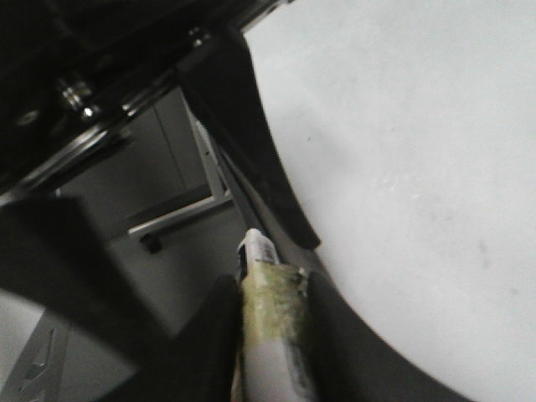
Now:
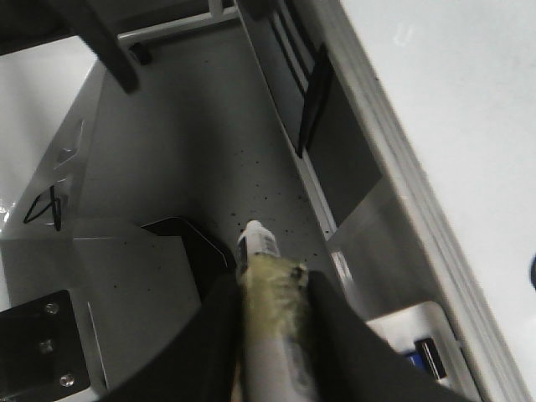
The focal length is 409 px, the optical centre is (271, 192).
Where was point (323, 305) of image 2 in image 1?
on the gripper
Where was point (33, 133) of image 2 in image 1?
[1, 351]
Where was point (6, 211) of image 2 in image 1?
out of view
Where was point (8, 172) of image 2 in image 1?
out of view
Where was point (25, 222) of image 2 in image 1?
out of view
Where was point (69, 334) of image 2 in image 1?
out of view
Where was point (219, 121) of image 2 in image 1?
hidden
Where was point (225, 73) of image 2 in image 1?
[231, 248]
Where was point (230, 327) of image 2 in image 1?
on the gripper
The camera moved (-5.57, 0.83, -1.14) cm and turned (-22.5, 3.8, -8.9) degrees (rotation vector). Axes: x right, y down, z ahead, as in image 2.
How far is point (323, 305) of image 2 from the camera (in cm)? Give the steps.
In image 1: it moves with the camera, so can't triangulate
Estimated depth ≈ 9.0 cm
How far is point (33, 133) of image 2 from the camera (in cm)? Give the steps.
In image 1: (1, 351)
Lens distortion: small
Without the rotation = (1, 351) rotated by (22.5, -3.8, 8.9) degrees = (-33, 142)
Disparity in x = -33 − 33 = -66 px
Pixels from centre = -33 − 271 = -304 px
Depth = (focal length × move right − pixels from centre × move ahead) / disparity = (409 × (-5.57) − (-304) × (-1.14)) / (-66) = (-2278.13 − 346.56) / (-66) = -2624.69 / (-66) = 39.8 cm
